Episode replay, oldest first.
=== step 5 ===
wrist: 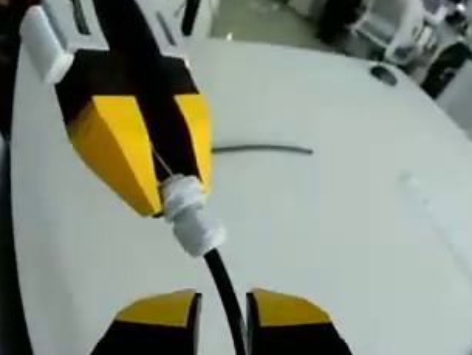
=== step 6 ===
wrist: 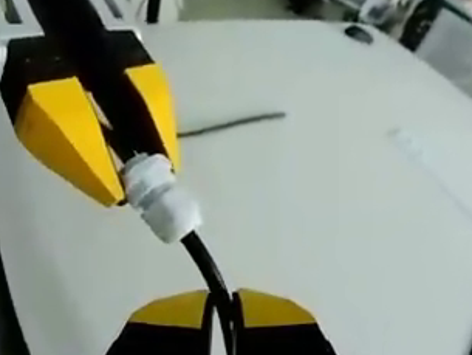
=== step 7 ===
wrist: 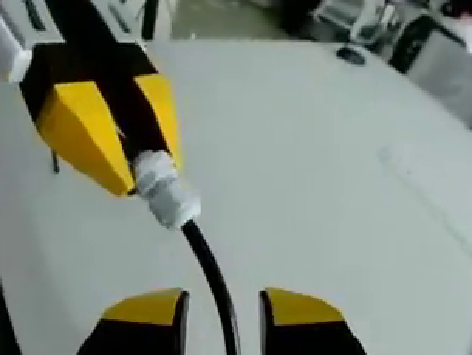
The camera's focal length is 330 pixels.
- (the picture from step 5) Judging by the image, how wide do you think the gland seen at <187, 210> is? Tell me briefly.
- That'd be about 0.014 m.
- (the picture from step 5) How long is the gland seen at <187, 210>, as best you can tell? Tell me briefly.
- About 0.031 m.
